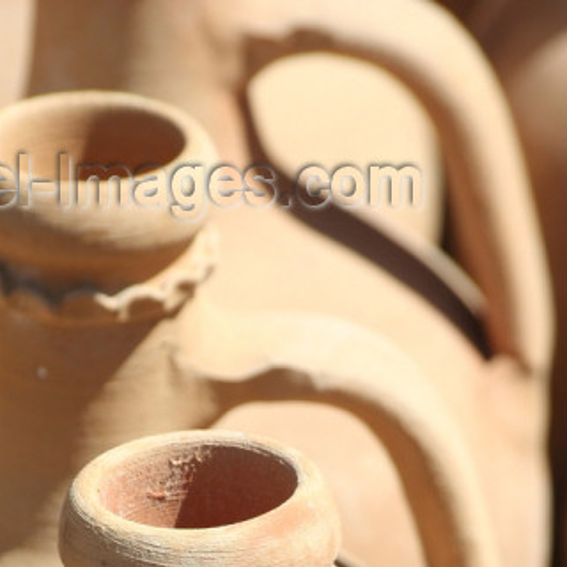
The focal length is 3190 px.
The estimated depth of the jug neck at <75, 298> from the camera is 106.9 cm.
